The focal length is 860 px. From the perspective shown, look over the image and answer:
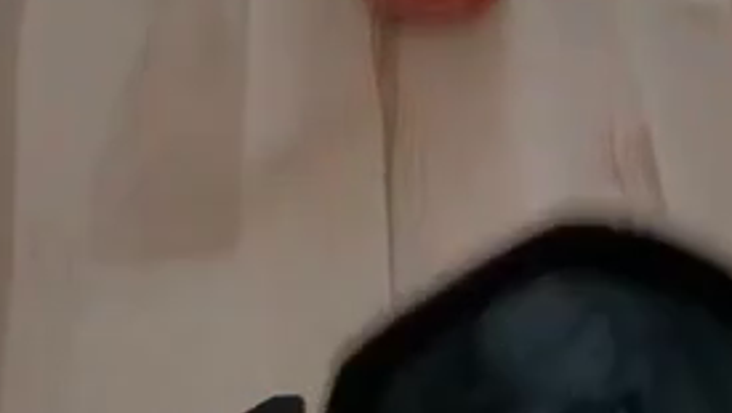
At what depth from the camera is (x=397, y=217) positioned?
0.925 feet

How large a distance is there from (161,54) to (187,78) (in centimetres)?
1.5

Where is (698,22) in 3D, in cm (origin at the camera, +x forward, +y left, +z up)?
(32.3, -12.7, 7.0)

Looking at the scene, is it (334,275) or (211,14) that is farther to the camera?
(211,14)

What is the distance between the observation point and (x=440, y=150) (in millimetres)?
295

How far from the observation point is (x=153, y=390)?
254 millimetres

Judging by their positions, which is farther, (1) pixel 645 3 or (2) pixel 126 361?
(1) pixel 645 3

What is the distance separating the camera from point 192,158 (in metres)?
0.299

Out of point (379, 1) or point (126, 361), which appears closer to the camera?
point (126, 361)

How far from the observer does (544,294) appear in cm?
9.0

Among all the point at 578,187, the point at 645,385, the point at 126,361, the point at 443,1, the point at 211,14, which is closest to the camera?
the point at 645,385

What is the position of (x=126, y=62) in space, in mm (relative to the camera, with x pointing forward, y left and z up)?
(322, 82, 49)

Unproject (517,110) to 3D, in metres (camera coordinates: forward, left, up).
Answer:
(0.303, -0.054, 0.033)

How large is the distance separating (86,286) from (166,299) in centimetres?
2.5

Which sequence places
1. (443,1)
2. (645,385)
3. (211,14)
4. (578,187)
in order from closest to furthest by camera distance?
(645,385), (578,187), (443,1), (211,14)

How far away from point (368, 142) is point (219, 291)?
0.235 ft

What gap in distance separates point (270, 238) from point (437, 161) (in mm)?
61

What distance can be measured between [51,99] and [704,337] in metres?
0.273

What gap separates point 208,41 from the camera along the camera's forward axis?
32.7 cm

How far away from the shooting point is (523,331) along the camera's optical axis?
0.088m

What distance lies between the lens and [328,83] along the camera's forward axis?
1.028 feet

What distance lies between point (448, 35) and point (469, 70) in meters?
0.018

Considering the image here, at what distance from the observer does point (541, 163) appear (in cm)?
29.0
